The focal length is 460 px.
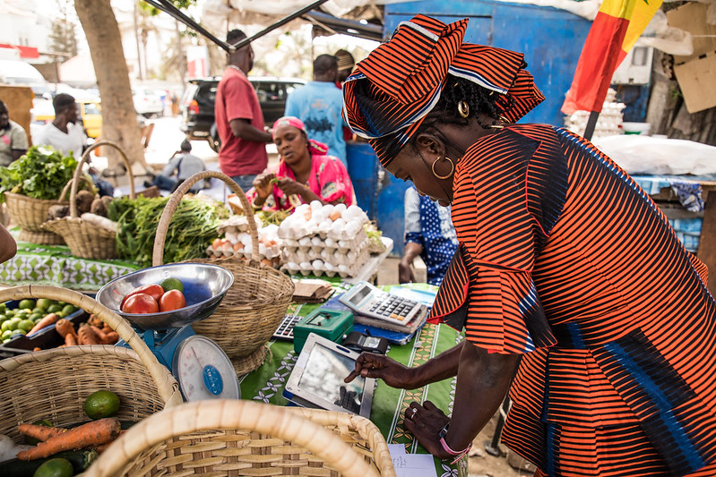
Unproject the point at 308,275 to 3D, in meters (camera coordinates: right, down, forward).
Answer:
(-0.30, 0.22, 2.76)

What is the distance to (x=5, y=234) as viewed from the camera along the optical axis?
1504mm

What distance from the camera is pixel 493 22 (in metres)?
5.22

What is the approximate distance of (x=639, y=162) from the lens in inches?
143

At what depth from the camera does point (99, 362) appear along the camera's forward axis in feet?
4.14

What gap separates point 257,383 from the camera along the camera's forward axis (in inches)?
63.5

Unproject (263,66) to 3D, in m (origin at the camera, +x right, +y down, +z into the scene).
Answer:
(-8.16, -14.92, 39.72)

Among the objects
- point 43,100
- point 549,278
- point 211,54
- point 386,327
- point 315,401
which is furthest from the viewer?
point 211,54

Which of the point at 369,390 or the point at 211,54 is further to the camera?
the point at 211,54

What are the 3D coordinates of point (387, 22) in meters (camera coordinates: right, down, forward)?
(0.34, -2.50, 5.31)

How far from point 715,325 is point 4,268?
3943 millimetres

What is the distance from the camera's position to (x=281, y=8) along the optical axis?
508 centimetres

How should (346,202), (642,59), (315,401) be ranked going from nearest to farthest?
1. (315,401)
2. (346,202)
3. (642,59)

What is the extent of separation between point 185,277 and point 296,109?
3.99 metres

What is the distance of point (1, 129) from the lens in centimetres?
525

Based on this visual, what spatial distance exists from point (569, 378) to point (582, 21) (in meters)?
5.32

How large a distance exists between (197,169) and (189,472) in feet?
21.3

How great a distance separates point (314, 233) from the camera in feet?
8.55

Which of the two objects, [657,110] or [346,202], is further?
[657,110]

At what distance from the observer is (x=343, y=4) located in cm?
476

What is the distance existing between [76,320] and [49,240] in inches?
46.7

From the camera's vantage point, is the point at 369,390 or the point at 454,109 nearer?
the point at 454,109

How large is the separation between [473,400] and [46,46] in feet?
108
